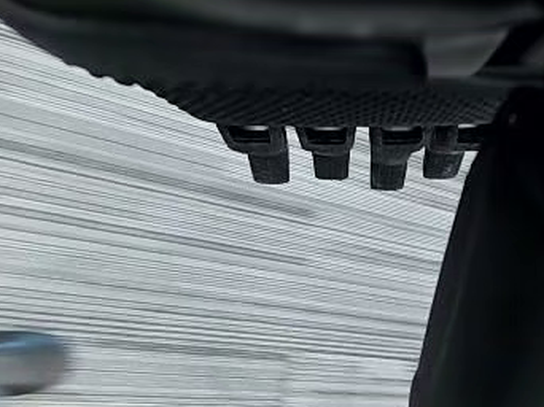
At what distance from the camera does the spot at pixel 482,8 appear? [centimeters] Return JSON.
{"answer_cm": 4}

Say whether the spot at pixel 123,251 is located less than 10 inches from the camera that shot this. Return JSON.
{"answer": false}

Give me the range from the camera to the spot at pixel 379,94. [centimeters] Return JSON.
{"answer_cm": 6}

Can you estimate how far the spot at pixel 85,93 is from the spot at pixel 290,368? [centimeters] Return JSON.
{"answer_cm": 43}

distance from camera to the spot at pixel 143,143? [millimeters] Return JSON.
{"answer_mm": 637}

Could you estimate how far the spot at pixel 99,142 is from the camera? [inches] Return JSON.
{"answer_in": 24}

